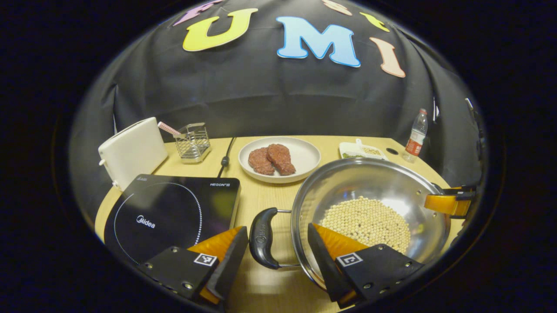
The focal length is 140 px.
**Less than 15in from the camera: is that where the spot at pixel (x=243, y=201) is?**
yes

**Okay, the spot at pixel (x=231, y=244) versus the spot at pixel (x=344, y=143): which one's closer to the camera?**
spot at pixel (x=231, y=244)

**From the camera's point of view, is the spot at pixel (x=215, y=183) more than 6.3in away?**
yes

